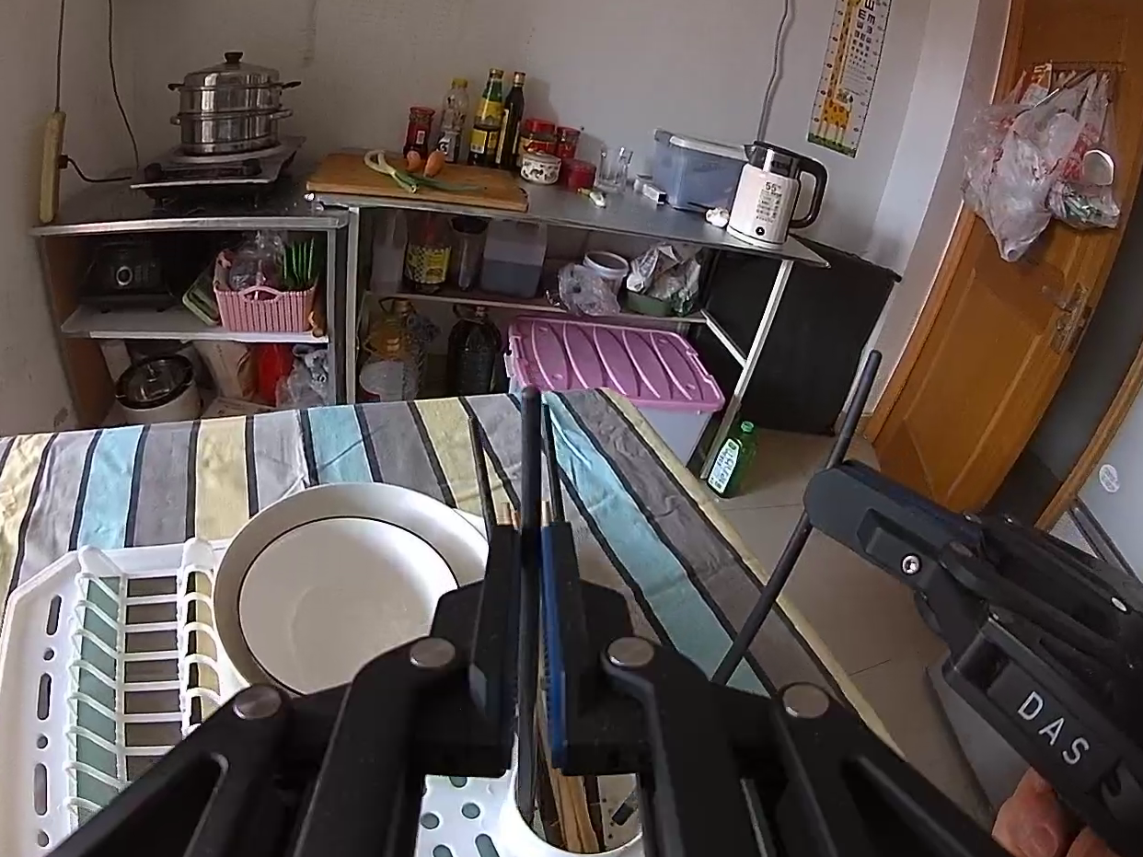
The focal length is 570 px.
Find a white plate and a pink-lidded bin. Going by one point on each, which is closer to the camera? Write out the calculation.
White plate: at (343, 589), depth: about 29.0 cm
Pink-lidded bin: at (617, 360), depth: about 145.6 cm
Depths: 29.0 < 145.6
Closer: white plate
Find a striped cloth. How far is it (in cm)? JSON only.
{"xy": [186, 452], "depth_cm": 41.4}
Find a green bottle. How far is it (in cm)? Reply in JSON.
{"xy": [734, 459], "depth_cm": 149.5}
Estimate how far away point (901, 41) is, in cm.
132.9
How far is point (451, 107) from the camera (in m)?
1.300
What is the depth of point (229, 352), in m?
1.312
